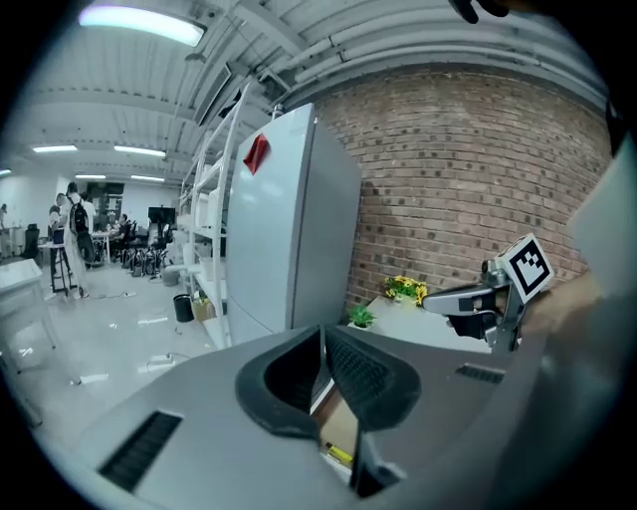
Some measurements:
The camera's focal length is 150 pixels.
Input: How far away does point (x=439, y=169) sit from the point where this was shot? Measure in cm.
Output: about 62.4cm
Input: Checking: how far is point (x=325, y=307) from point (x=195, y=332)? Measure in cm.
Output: about 143.4cm
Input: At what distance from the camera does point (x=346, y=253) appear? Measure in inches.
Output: about 32.7in
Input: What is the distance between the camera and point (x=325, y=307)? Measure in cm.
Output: about 73.3cm
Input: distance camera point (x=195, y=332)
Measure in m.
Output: about 1.152m
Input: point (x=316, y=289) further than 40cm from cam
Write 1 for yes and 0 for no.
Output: 1
